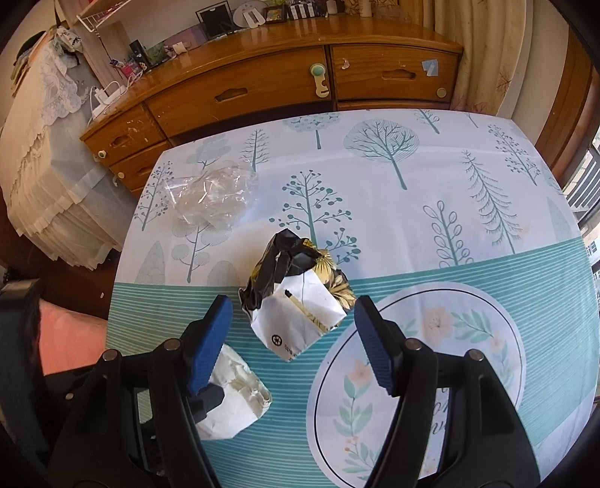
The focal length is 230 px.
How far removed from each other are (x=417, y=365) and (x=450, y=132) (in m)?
0.319

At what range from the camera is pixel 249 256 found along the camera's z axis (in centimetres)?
21.2

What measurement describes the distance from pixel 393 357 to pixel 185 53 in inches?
41.46

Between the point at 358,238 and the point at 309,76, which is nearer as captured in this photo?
the point at 358,238

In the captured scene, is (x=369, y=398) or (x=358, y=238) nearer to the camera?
(x=369, y=398)

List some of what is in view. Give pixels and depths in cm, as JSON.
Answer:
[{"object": "table", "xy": [431, 225], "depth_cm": 19.0}, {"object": "wooden dresser", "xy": [263, 90], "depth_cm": 47.9}]

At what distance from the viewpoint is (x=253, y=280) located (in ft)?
0.496

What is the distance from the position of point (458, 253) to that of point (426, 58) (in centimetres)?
50.3

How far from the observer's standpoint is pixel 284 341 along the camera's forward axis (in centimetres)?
13.5

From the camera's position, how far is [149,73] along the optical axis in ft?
2.077

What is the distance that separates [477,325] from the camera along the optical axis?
136 millimetres

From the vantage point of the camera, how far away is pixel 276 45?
0.377m

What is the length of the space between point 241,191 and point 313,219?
72 mm

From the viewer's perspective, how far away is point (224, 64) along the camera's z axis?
0.407 m

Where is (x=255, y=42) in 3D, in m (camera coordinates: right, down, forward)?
(-0.098, -0.487, 0.427)

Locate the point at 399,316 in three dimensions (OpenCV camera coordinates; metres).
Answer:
(0.083, 0.063, 0.160)

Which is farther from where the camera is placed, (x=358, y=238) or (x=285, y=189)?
(x=285, y=189)

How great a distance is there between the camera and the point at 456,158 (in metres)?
0.223
